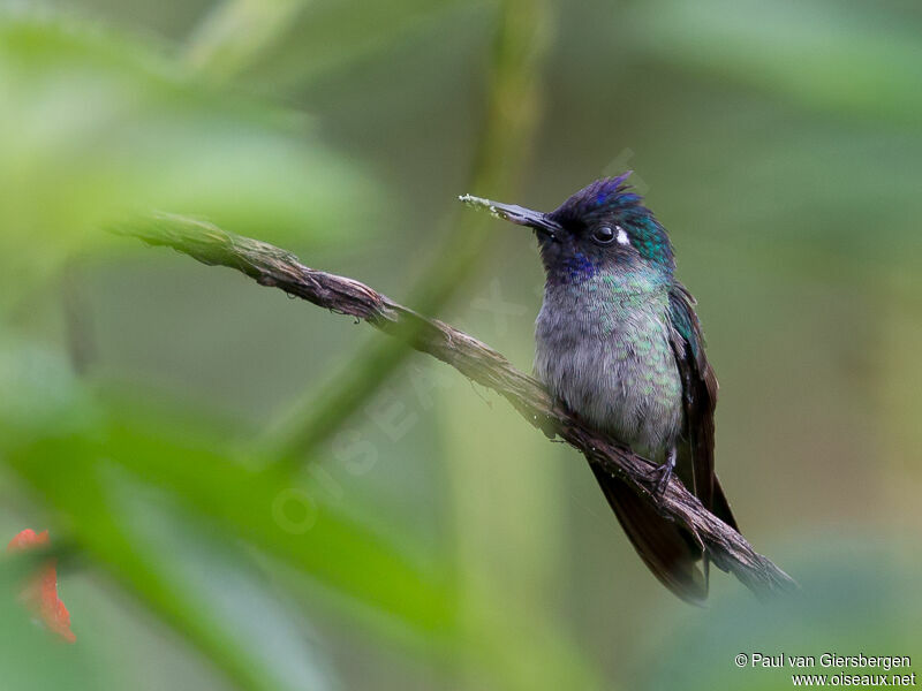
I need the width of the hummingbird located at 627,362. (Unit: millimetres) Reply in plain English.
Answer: Edge to edge, the hummingbird located at 627,362 spans 24 millimetres.
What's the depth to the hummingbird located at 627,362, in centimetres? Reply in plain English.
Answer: In camera coordinates, the hummingbird located at 627,362 has a depth of 24.3 centimetres.
